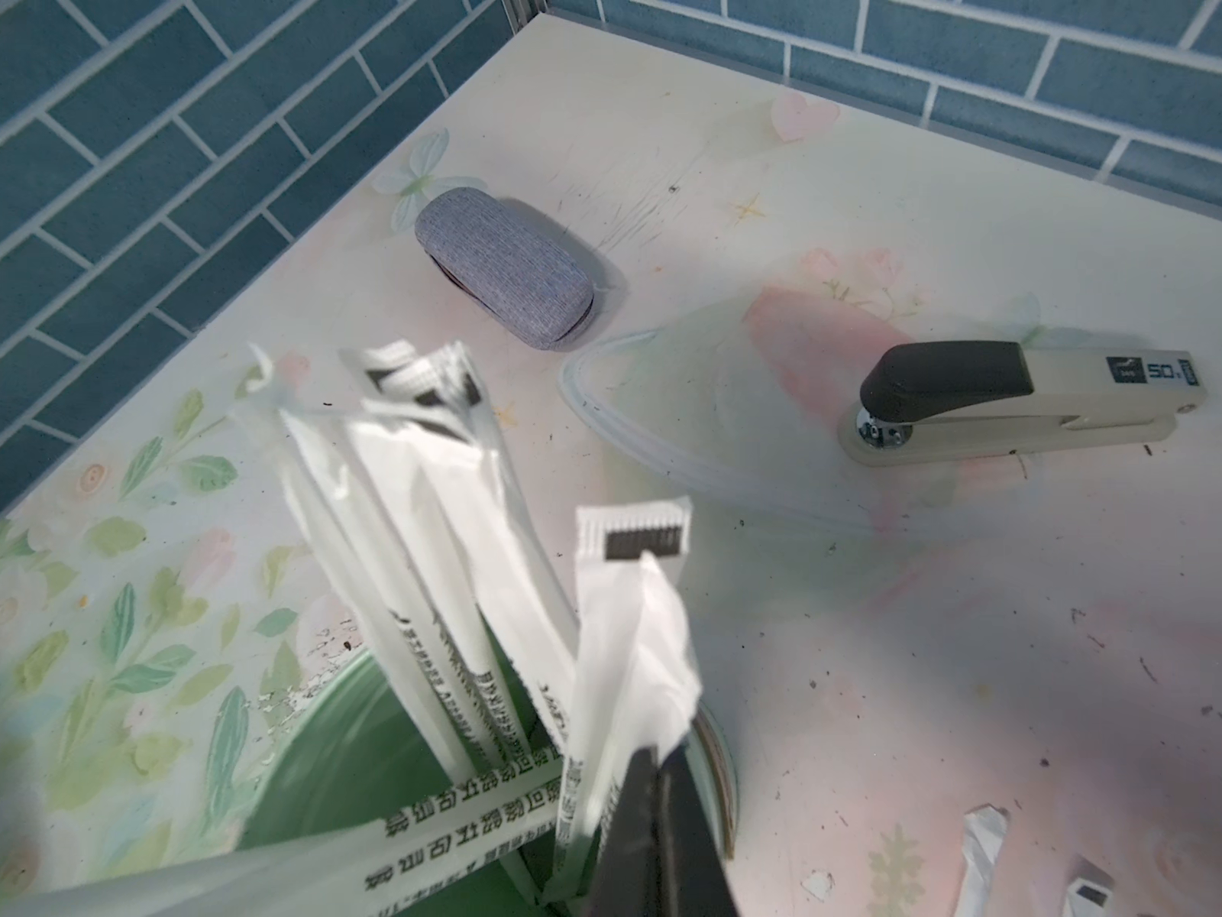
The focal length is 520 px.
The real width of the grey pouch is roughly 58 millimetres.
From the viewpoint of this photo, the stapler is 230 millimetres away.
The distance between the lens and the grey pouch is 340 millimetres.
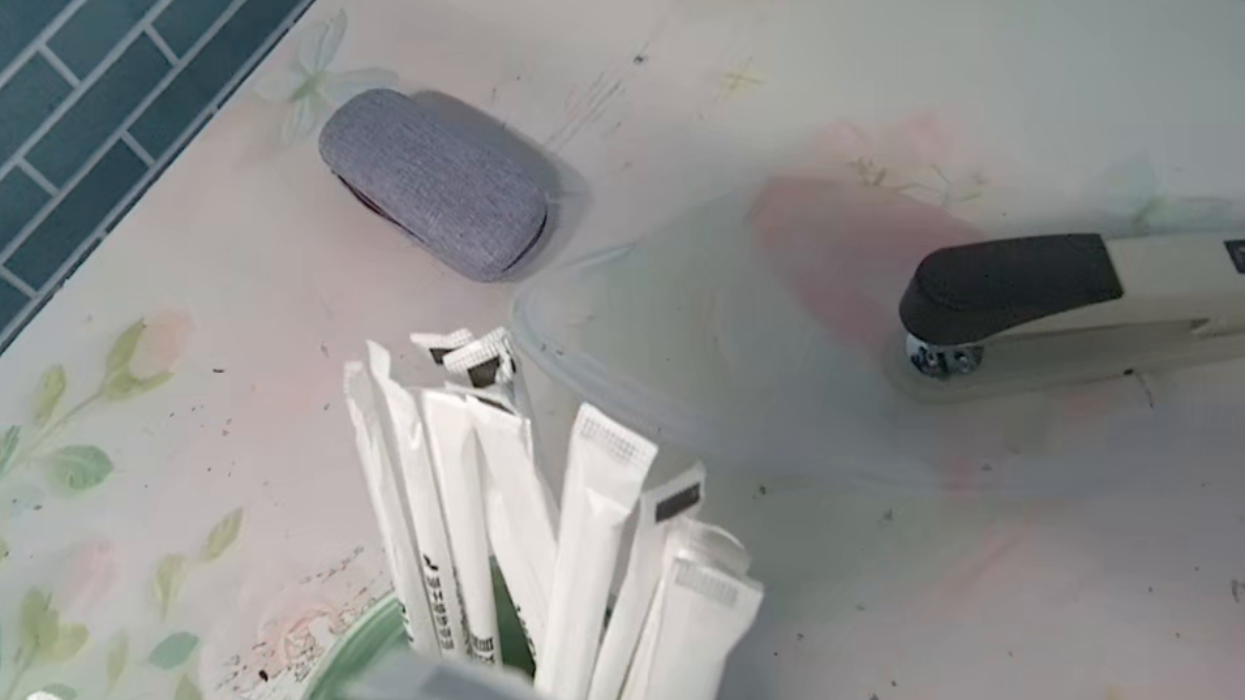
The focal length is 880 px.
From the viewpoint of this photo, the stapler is 310 millimetres away.
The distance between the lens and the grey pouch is 466 millimetres.
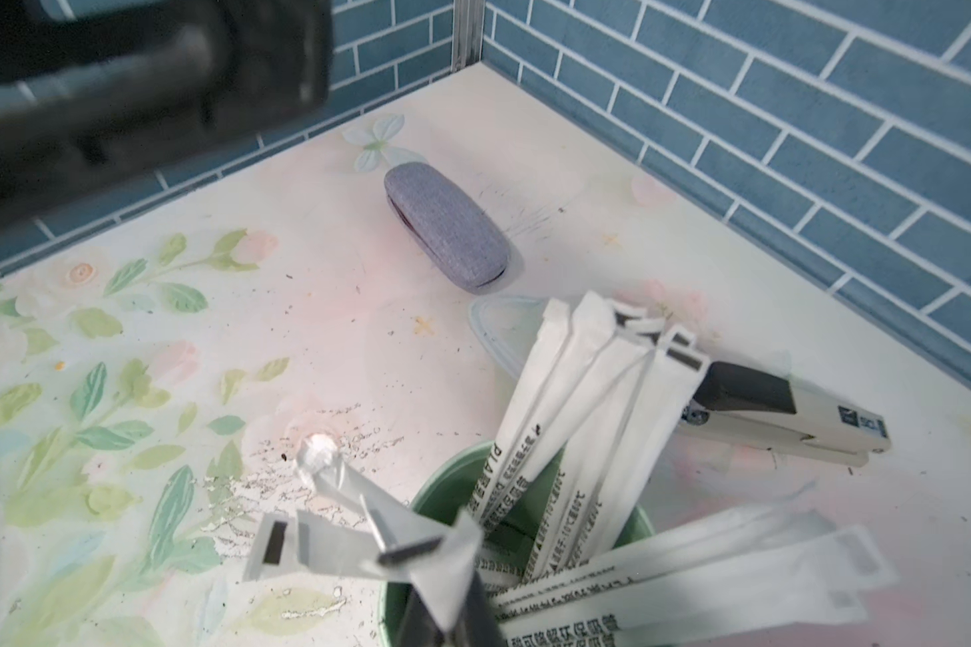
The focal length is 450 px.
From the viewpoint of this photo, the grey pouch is 413 millimetres away.
